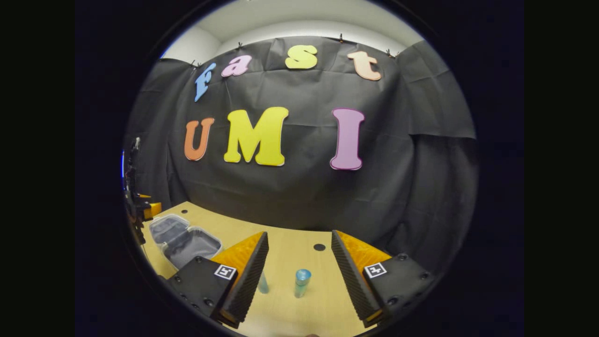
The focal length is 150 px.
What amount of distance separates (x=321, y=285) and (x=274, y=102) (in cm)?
92.2

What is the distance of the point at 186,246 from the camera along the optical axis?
44.9 centimetres

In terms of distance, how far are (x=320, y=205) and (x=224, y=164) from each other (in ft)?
1.879

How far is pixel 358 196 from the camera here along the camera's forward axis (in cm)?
73.6

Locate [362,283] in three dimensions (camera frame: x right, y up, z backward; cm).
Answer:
(3.7, -6.5, -6.3)

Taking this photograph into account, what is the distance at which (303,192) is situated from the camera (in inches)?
29.43

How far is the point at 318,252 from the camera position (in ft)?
2.005

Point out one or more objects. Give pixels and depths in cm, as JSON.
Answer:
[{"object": "table", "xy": [290, 243], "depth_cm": 65.9}, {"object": "light blue tube", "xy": [302, 282], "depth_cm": 29.7}]

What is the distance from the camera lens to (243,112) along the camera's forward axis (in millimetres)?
712

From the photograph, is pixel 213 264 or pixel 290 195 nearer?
pixel 213 264

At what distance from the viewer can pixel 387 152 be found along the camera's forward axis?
68.5cm

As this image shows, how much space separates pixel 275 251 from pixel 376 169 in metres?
0.646

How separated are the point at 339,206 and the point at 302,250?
310 millimetres

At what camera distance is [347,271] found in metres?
0.090

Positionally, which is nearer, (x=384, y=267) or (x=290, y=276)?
(x=384, y=267)

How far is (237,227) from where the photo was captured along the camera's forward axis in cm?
74.4

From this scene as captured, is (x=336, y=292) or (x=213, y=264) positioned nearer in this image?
(x=213, y=264)

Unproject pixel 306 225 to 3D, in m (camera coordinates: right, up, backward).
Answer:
(0.049, -0.261, -0.797)
